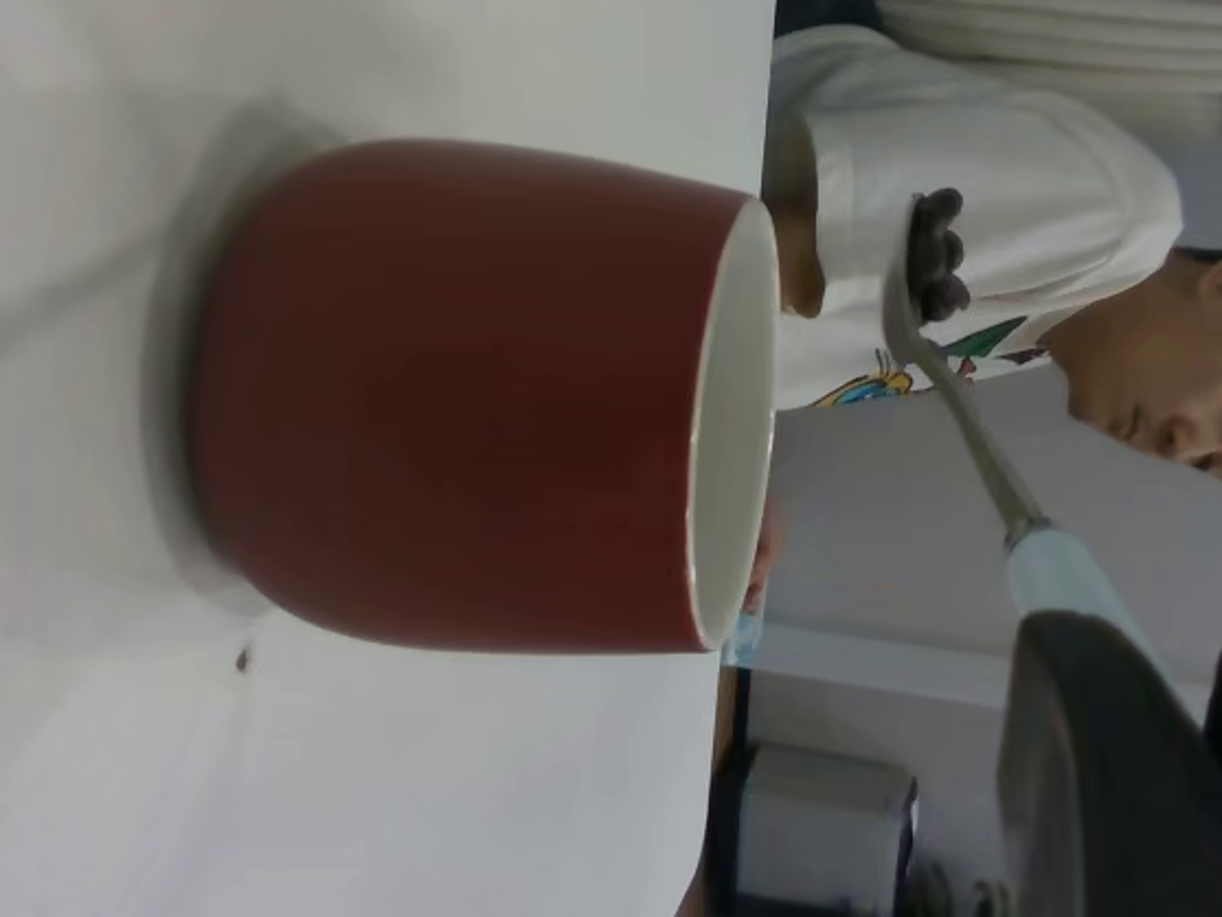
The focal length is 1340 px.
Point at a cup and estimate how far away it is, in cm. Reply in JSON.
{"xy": [477, 424], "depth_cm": 20.9}
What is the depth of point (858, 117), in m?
1.066
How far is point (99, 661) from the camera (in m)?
0.214
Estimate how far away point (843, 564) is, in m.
1.551
